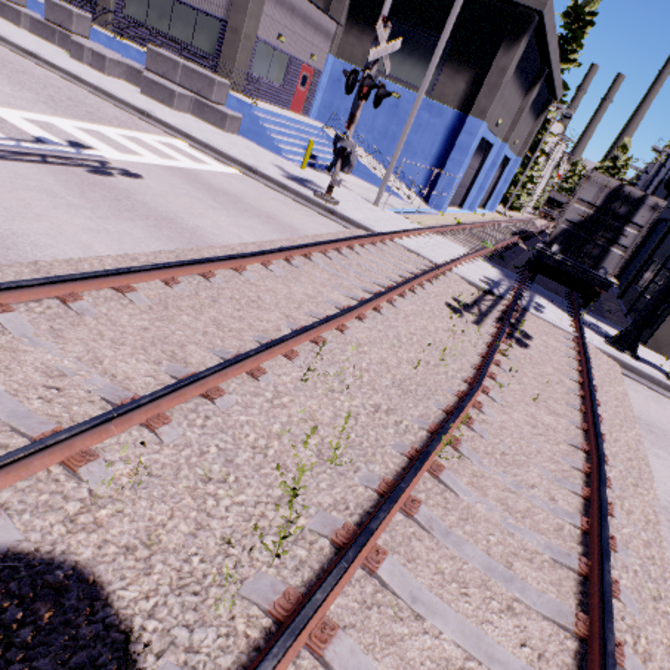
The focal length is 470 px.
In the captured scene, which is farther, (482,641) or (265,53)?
(265,53)

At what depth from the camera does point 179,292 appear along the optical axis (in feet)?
22.1

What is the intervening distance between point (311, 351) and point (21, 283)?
11.2ft

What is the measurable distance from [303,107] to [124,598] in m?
31.2

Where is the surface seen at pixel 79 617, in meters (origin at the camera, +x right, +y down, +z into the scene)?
(-1.51, 1.67, 2.66)

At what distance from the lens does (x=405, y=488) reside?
440 cm

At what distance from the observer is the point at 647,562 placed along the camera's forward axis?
17.5 feet

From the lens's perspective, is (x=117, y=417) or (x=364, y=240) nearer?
(x=117, y=417)

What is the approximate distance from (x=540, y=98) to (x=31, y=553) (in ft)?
151

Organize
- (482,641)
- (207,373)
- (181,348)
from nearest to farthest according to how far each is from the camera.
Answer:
1. (482,641)
2. (207,373)
3. (181,348)

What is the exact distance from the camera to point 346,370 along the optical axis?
6.65m

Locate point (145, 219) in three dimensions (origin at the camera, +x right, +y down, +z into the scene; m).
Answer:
(-3.57, -2.13, 9.30)

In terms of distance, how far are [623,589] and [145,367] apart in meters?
5.44

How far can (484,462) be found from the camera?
231 inches

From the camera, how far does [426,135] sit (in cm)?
2855

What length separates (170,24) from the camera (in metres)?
24.9

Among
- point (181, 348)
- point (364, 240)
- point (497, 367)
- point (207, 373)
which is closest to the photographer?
point (207, 373)

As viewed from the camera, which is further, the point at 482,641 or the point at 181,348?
the point at 181,348

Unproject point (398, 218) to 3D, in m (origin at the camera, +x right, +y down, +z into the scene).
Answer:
(2.60, -4.64, 19.79)

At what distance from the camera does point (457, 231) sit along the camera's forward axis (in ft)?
76.9

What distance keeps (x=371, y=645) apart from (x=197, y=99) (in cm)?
2328

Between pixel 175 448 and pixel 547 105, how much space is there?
47692mm

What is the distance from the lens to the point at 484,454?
19.9 ft
